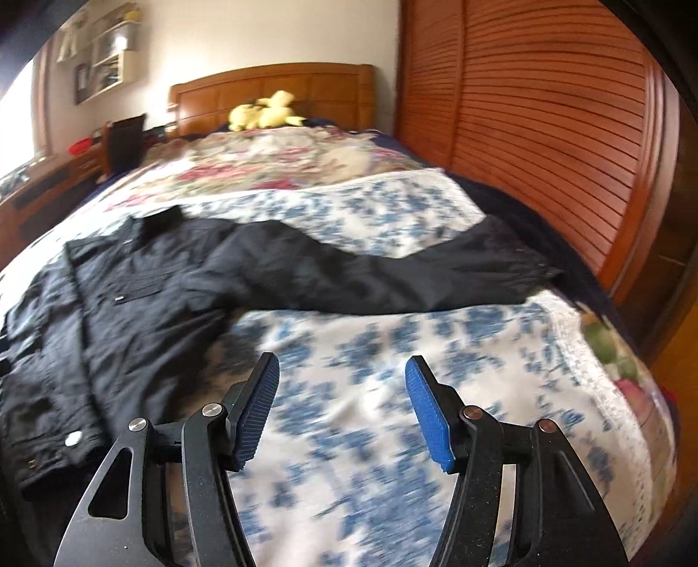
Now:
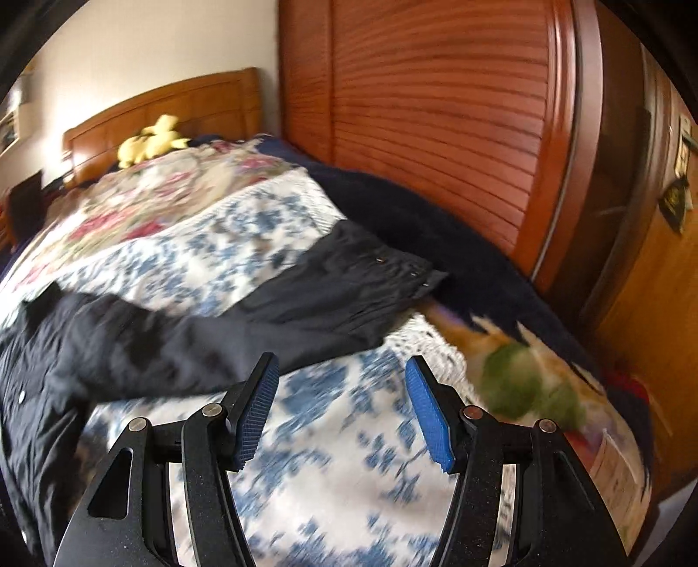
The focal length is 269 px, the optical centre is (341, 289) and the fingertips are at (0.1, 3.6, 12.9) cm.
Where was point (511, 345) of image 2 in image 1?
[600, 324]
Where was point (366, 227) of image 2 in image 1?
[508, 225]
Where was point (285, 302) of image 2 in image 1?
[456, 260]
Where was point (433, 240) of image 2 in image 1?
[548, 248]
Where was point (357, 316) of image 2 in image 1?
[511, 279]
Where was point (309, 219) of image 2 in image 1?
[456, 210]
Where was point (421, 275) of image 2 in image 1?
[545, 267]
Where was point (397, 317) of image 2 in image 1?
[532, 288]
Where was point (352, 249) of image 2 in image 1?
[501, 237]
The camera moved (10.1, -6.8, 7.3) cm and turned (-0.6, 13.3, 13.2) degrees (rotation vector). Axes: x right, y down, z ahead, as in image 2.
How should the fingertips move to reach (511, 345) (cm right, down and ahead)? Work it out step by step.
Same point in image 1: (600, 324)
Lens distortion: too large to triangulate
Depth by eye ≈ 17.6 cm
Right of the camera ≈ 13.2 cm
Down from the camera ≈ 4.4 cm
From the fingertips = (right, down, depth) − fingertips = (13.2, 4.4, 17.6) − (0.1, 3.6, 12.9) = (13.1, 0.8, 4.7) cm
Between the fingers? no
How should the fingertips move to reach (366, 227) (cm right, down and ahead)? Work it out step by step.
Same point in image 1: (508, 225)
Lens distortion: too large to triangulate
Depth by eye ≈ 31.9 cm
Right of the camera = (x − centre x) × depth / focal length = (366 − 341) × 31.9 / 269 = 3.0 cm
Down from the camera = (y − centre y) × depth / focal length = (227 − 289) × 31.9 / 269 = -7.4 cm
From the fingertips = (right, down, depth) − fingertips = (3.0, -7.4, 31.9) − (0.1, 3.6, 12.9) = (2.9, -11.0, 19.0) cm
Between the fingers? no
